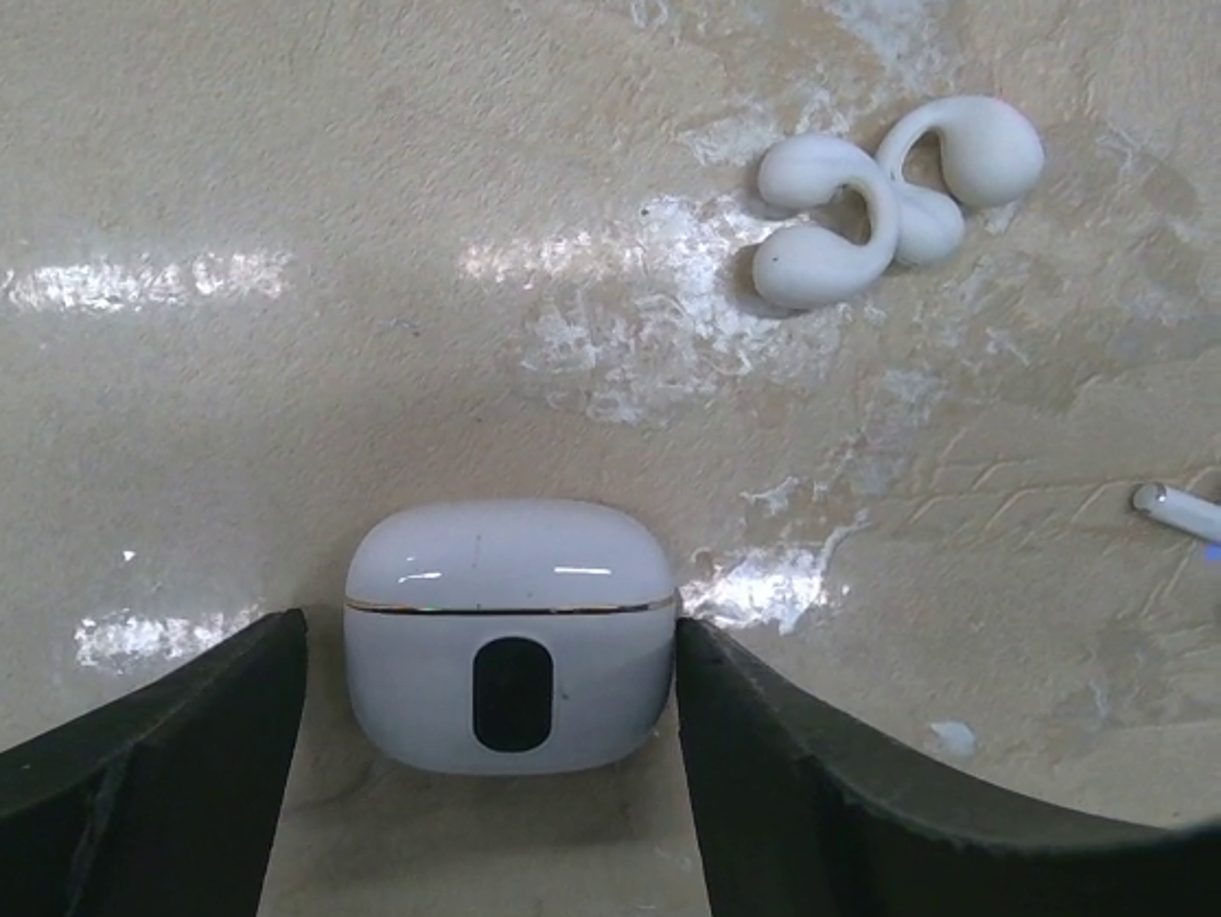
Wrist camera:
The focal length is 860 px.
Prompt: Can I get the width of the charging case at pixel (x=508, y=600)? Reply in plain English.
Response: Close to 2.0 in.

